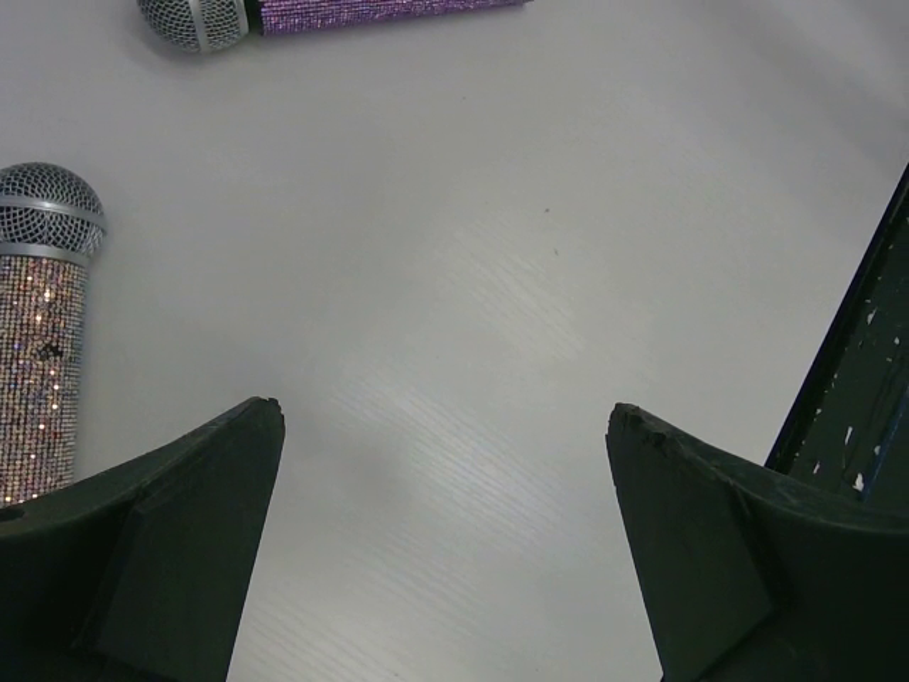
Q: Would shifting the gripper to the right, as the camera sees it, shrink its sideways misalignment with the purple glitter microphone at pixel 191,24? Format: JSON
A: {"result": "no"}
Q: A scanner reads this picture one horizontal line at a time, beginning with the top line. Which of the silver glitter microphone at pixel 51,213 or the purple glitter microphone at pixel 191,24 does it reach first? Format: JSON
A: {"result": "the purple glitter microphone"}
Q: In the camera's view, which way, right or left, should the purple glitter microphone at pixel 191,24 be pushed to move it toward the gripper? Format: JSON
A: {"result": "right"}
